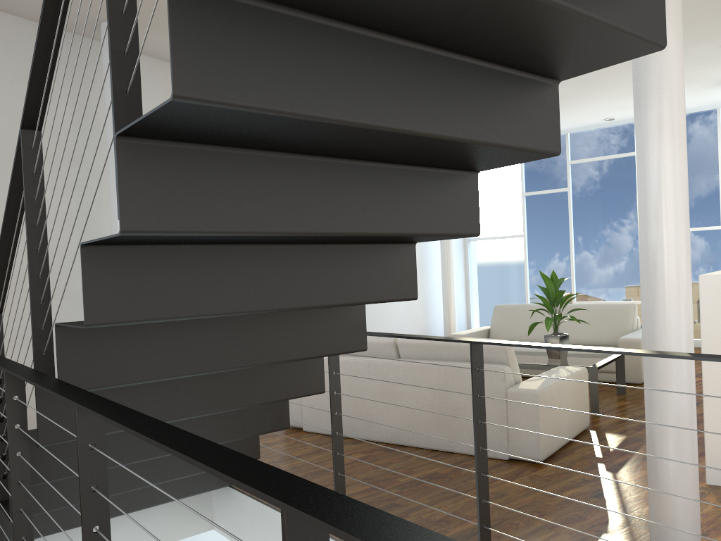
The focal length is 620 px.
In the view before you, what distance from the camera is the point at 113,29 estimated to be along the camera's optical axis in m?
1.05

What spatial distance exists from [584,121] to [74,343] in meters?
6.21

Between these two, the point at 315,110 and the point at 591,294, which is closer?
the point at 315,110

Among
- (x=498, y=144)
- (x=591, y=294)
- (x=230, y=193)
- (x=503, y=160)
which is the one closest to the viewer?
(x=230, y=193)

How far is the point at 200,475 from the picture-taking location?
269 centimetres

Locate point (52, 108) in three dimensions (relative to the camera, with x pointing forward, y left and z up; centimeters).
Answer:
(356, 175, 102)

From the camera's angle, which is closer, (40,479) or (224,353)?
(224,353)

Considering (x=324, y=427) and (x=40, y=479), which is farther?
(x=324, y=427)

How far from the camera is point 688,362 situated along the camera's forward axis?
193 centimetres

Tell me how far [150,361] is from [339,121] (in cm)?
86

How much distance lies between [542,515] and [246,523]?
1252 millimetres

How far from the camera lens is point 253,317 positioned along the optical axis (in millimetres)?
1754

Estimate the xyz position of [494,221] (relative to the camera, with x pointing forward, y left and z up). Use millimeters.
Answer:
(7686, -1652, 804)

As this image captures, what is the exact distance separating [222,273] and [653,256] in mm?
1335

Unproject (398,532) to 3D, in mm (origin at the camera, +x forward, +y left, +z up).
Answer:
(483, -30, -190)

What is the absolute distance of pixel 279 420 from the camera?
7.78 feet

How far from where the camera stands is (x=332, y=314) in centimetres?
193

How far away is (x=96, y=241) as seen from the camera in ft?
3.87

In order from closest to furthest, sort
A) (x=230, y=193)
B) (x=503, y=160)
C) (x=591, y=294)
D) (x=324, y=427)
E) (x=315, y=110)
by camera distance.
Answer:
(x=315, y=110)
(x=230, y=193)
(x=503, y=160)
(x=324, y=427)
(x=591, y=294)

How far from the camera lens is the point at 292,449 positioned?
332 centimetres

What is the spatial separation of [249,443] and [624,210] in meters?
5.61

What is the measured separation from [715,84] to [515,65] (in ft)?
16.7

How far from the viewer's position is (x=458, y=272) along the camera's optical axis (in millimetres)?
7727
